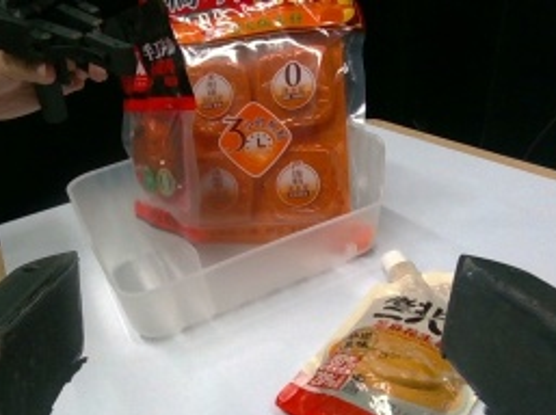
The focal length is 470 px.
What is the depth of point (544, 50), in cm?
128.7
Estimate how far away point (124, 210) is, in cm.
43.1
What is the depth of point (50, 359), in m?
0.082
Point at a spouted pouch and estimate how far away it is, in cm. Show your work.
Position in the image: (388, 375)
Edge pixels: (343, 328), (471, 409)
Apparent size = sqrt((471 - 343)**2 + (409 - 328)**2) = 151 px
Real size ~ 8.6 cm
Depth = focal length * real size / apparent size = 470 * 8.6 / 151 = 26.8 cm
